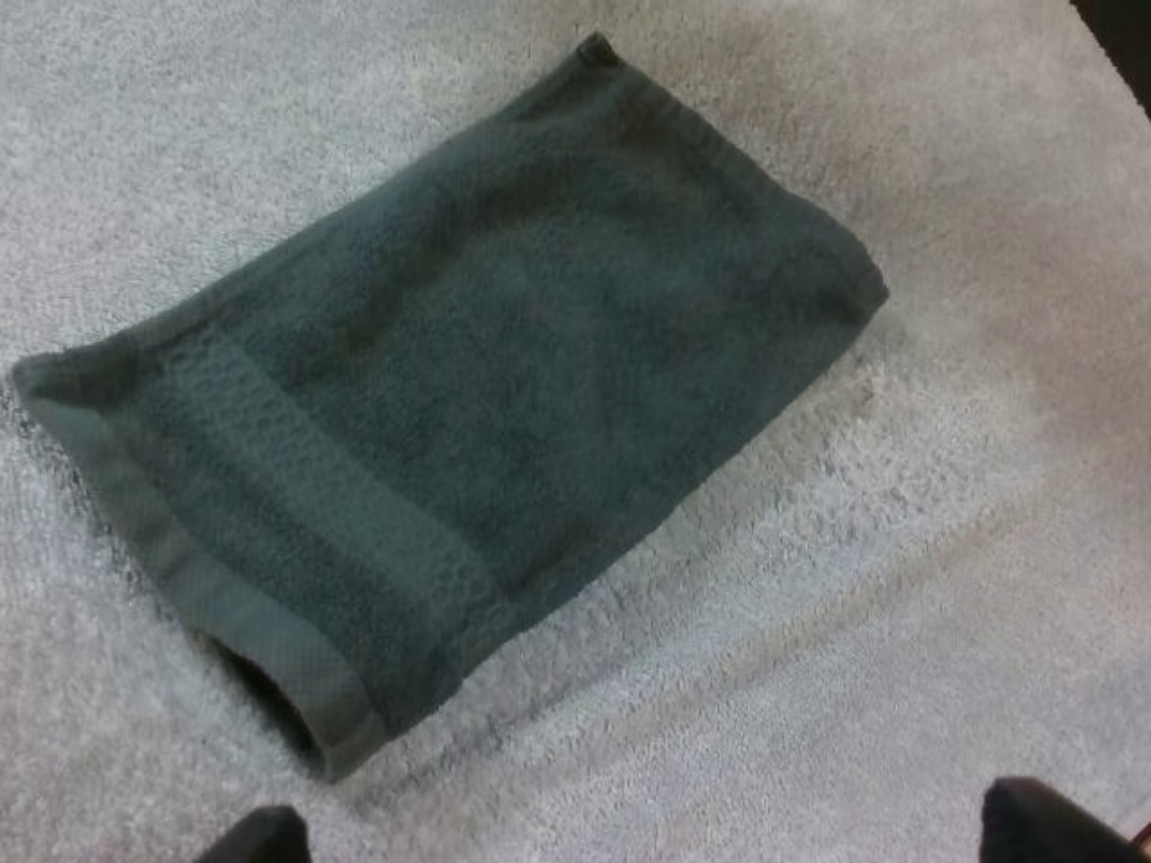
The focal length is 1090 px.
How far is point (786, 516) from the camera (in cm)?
39.5
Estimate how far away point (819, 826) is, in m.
0.363
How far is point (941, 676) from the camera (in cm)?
40.0
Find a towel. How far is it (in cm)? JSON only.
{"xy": [389, 441], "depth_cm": 33.8}
